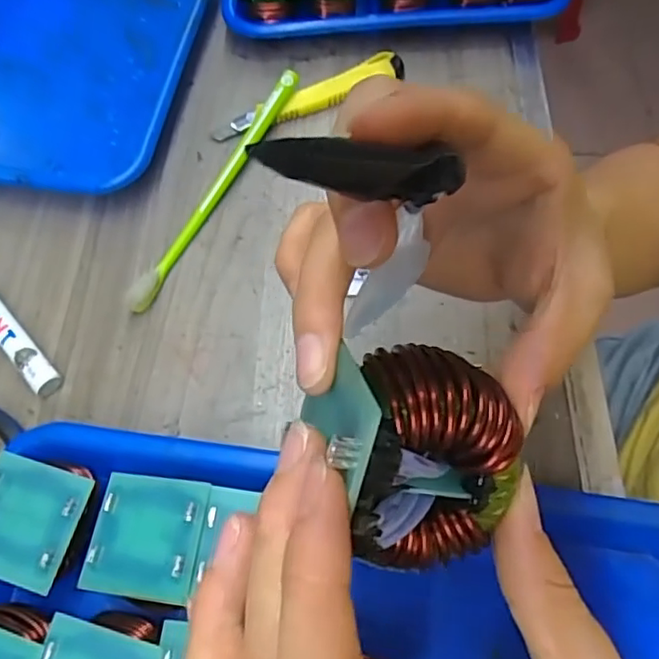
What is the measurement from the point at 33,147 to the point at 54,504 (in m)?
0.25

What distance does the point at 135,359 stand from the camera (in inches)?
13.19

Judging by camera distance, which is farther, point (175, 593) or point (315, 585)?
point (175, 593)

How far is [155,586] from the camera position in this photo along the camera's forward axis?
0.25 meters

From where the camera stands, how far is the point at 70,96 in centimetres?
41.6

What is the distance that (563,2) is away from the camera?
39.5cm

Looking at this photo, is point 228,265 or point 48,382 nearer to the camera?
point 48,382

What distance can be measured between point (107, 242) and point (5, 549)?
0.18 metres

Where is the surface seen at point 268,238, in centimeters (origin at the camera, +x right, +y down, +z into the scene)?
(-3.8, -5.7, 36.3)

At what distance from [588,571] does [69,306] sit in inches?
11.81

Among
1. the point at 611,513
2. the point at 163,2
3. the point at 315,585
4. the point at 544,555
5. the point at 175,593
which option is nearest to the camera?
the point at 315,585

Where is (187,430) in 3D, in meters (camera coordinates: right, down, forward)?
(-0.076, 0.051, 0.322)

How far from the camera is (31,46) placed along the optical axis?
44.2 centimetres

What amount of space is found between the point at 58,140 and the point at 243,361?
21.4 cm

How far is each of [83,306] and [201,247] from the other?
0.251ft

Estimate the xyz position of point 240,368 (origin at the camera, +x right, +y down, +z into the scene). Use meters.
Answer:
(-0.050, 0.019, 0.334)

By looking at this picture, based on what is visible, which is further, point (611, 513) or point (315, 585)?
point (611, 513)

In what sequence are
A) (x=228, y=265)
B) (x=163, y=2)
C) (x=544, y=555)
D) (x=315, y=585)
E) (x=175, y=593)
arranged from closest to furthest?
(x=315, y=585) → (x=544, y=555) → (x=175, y=593) → (x=228, y=265) → (x=163, y=2)

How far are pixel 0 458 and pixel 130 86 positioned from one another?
0.27 metres

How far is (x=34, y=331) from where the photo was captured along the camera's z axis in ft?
1.12

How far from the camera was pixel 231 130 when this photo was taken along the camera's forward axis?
0.39m

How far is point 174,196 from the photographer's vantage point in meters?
0.37

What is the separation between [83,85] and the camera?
0.42 m
